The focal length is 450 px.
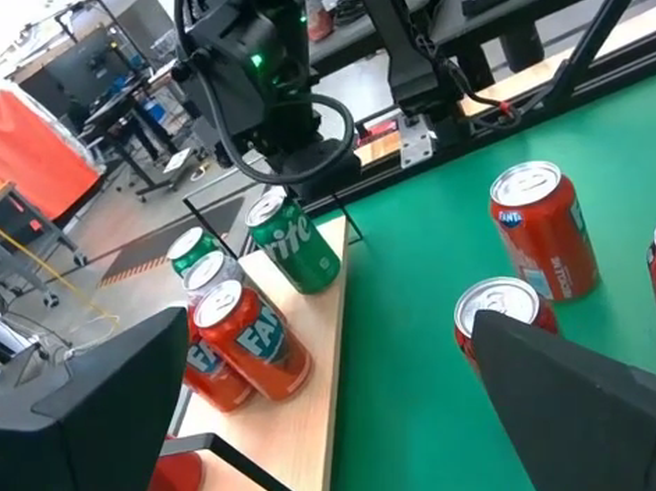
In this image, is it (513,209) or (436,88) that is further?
(436,88)

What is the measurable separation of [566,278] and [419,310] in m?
0.154

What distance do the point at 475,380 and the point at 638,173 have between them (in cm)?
28.5

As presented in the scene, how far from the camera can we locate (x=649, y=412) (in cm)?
6.4

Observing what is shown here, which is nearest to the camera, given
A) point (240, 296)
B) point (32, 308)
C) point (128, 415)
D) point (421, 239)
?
point (128, 415)

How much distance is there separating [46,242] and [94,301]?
138.3cm

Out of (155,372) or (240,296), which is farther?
(240,296)

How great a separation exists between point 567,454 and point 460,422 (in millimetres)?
343

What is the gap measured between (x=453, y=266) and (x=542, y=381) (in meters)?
0.460

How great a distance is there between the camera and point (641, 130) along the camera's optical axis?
53.8 cm

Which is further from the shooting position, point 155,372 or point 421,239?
point 421,239

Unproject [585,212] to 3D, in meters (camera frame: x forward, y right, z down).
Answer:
(0.493, 0.268, -0.035)

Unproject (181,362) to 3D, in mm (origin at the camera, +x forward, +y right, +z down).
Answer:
(99, -33, 26)

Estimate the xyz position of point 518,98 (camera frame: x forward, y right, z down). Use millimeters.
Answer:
(688, 279, -218)

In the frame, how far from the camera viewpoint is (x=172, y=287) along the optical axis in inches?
111.36

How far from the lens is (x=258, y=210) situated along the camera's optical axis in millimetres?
505

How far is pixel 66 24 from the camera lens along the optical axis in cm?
455.5

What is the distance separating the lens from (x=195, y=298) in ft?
1.481

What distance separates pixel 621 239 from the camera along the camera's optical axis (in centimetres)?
44.6

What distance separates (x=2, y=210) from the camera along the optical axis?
3.928 m

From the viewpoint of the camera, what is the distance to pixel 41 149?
16.584 feet

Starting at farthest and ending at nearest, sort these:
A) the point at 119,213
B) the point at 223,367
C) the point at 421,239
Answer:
the point at 119,213
the point at 421,239
the point at 223,367

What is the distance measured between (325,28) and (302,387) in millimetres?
884
